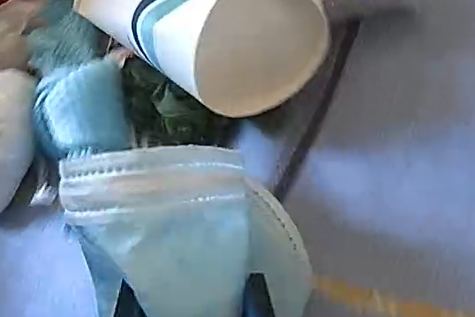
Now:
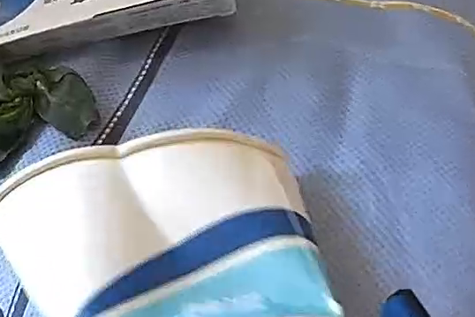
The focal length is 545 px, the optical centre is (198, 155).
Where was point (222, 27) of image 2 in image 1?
[405, 18]
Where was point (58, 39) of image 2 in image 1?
hidden
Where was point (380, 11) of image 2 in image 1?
out of view
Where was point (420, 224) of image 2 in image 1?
out of view
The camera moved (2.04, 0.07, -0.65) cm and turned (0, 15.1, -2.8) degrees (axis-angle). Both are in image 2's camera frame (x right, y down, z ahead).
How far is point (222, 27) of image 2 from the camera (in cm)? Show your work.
In image 1: (405, 18)
Lens distortion: too large to triangulate
Depth by eye ≈ 23.2 cm
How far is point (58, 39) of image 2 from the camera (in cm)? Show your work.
In image 1: hidden, so can't triangulate
Depth by eye ≈ 21.5 cm
